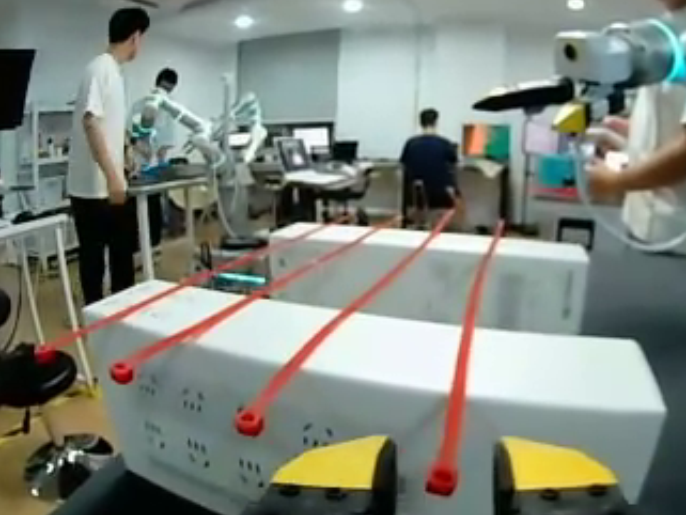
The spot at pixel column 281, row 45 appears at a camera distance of 565.3 centimeters.
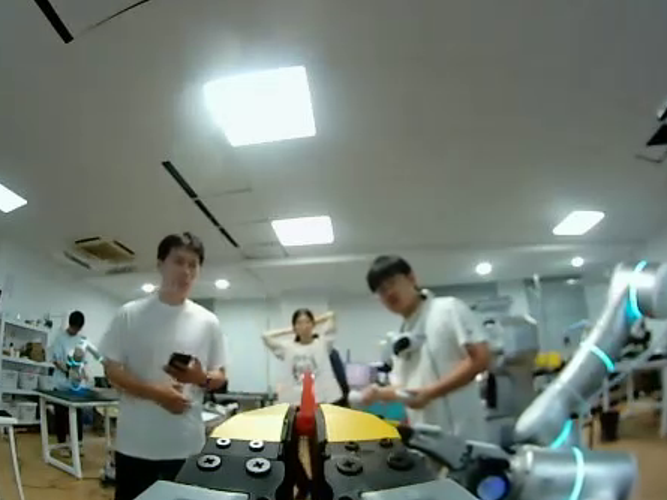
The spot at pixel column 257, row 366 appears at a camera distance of 511.9 centimeters.
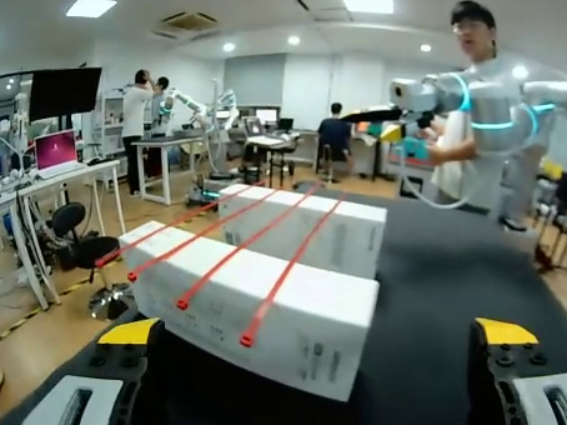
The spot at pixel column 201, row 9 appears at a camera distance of 279.8 centimeters.
